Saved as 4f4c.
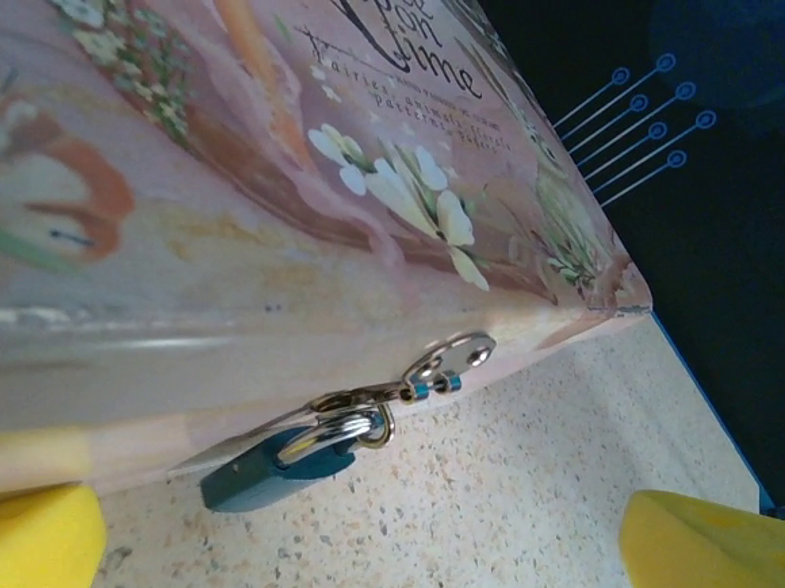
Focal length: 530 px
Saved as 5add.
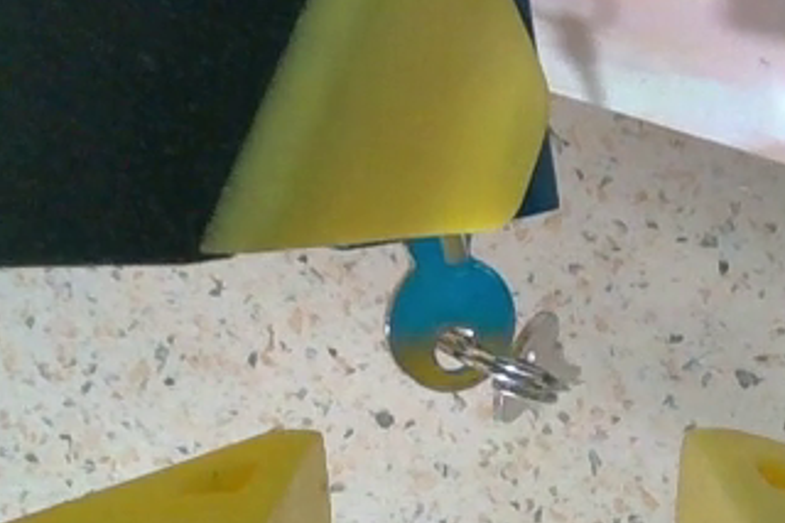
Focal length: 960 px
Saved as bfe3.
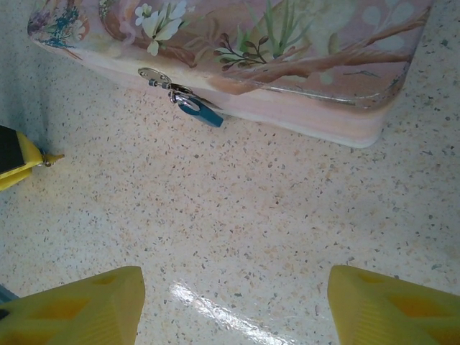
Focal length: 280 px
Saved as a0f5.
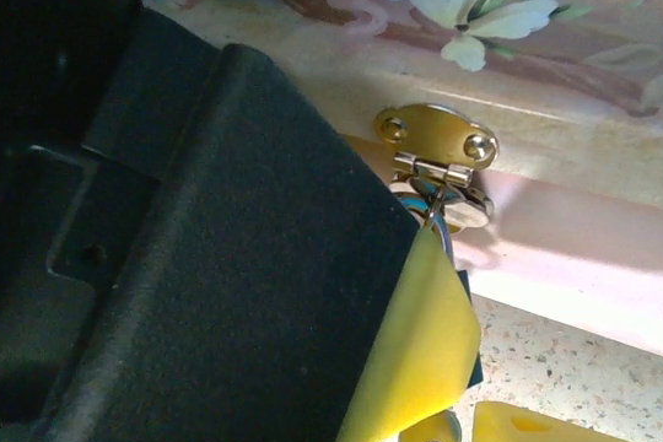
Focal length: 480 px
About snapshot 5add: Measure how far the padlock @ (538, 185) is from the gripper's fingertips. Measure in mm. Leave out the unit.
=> 31
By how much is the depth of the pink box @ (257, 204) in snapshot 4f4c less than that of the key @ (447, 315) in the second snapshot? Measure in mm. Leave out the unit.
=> 48
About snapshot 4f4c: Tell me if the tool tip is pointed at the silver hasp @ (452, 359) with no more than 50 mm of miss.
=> Yes
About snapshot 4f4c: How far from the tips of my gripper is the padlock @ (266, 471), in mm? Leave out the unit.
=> 19
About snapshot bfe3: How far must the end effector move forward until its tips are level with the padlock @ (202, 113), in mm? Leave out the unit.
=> 123
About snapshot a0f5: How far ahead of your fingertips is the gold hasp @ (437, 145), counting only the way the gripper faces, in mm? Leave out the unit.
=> 19
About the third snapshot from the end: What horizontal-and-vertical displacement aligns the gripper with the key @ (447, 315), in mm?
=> left: 6; up: 5
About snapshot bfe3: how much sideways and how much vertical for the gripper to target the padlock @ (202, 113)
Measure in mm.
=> left: 22; up: 25
